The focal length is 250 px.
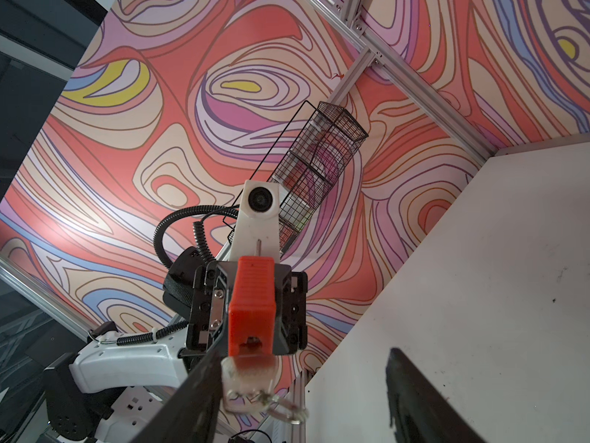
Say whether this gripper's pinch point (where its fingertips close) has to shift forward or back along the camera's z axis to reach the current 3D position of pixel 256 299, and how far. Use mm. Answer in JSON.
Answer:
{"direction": "forward", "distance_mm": 19}

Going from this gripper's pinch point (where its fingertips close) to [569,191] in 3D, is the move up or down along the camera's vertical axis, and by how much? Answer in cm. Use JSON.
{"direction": "up", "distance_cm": 9.1}

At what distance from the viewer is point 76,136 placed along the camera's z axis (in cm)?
66.0

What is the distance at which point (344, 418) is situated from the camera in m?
0.455

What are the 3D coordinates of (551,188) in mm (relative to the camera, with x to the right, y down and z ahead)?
(401, -48, 378)

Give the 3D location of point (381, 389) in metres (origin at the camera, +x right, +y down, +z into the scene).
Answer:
(0.149, 0.269, 0.420)

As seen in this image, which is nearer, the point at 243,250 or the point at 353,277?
the point at 243,250

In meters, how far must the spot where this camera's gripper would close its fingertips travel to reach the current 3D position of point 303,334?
0.133

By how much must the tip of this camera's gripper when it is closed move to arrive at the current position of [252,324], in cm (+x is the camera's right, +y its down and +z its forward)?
(-2.0, -0.8, 1.6)

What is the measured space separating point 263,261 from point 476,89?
611mm

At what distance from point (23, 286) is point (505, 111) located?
4.123ft

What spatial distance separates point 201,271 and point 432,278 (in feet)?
1.475

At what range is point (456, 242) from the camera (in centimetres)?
48.8

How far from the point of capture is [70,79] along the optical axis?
0.643 m

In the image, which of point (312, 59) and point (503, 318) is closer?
point (503, 318)

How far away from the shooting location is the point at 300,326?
222 millimetres

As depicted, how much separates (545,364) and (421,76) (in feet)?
1.922

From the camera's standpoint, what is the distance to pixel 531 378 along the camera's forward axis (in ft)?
0.841

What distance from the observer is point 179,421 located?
2.53 inches

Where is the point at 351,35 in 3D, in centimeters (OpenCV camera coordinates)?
(13.8, -42.3, 59.8)

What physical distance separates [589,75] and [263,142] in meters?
0.589

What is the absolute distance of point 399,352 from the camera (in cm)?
8.9

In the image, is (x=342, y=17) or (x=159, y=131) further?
(x=159, y=131)

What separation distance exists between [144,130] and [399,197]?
0.691 m

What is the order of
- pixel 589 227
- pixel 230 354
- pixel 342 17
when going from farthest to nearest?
1. pixel 342 17
2. pixel 589 227
3. pixel 230 354

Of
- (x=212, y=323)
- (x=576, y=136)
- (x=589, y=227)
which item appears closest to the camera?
(x=212, y=323)

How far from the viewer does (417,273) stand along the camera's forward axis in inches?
21.11
